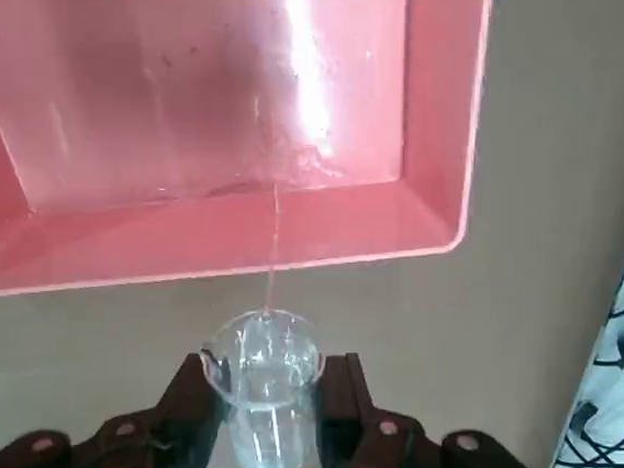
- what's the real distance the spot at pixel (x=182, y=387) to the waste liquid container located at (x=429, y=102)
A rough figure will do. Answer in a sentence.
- I get 24 centimeters.
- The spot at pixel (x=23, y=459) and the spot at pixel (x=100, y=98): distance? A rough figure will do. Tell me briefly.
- Close to 27 centimeters.
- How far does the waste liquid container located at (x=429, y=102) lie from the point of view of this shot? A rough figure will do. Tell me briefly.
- Maybe 28 centimeters.
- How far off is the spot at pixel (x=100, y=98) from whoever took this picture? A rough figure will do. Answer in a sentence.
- The spot at pixel (x=100, y=98) sits about 30 centimeters away.
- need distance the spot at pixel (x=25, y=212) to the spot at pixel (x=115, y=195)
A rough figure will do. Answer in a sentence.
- I'd say 7 centimeters.
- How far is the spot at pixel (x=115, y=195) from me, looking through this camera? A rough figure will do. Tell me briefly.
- 33 centimeters, roughly.
